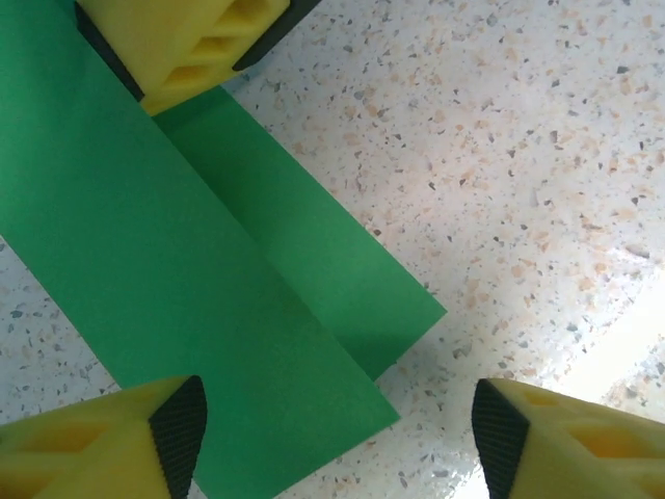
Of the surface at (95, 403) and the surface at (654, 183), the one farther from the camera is the surface at (654, 183).
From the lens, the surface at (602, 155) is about 12cm away.
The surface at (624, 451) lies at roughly 7cm from the camera.
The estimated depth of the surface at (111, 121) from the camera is 10cm.
